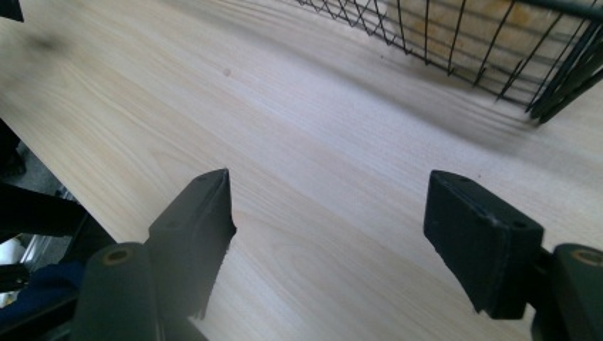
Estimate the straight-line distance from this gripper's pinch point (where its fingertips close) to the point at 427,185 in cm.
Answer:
7.3

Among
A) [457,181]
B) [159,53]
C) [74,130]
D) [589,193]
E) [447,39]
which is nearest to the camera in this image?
[457,181]

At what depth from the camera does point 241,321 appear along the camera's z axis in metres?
0.184

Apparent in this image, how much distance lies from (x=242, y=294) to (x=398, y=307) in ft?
0.298

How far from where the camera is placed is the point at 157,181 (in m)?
0.227

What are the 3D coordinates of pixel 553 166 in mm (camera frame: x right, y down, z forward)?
(116, -1, 140)

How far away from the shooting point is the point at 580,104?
0.140 m

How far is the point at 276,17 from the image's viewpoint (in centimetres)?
21.1

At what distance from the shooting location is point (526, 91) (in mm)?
149

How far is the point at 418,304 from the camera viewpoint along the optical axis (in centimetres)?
15.1

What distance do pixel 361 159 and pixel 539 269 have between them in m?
0.112

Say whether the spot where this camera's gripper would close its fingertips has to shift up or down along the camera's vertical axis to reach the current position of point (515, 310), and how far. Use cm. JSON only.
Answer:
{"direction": "down", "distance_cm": 2.6}

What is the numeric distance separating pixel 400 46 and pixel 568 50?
0.253ft

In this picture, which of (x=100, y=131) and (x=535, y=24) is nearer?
(x=535, y=24)

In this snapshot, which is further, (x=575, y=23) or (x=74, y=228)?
(x=74, y=228)

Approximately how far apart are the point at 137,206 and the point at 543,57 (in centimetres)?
26.6

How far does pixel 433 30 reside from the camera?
0.556 feet

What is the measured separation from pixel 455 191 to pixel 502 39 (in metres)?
0.117

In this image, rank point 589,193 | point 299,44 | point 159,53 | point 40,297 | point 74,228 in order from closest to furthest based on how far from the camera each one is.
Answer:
point 589,193, point 299,44, point 159,53, point 40,297, point 74,228

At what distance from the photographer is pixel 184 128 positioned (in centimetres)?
22.6

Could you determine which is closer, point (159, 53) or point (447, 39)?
point (447, 39)

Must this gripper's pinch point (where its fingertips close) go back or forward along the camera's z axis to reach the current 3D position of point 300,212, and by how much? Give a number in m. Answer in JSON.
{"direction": "forward", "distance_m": 0.069}

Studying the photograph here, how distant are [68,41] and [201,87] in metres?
0.183

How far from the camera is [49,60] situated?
1.008ft

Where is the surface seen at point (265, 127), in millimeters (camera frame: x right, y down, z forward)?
(-23, -28, 200)

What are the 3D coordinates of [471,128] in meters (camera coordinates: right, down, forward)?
(0.086, -0.021, 0.155)

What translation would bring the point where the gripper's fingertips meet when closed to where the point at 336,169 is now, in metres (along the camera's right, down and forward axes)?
(0.011, -0.007, 0.065)
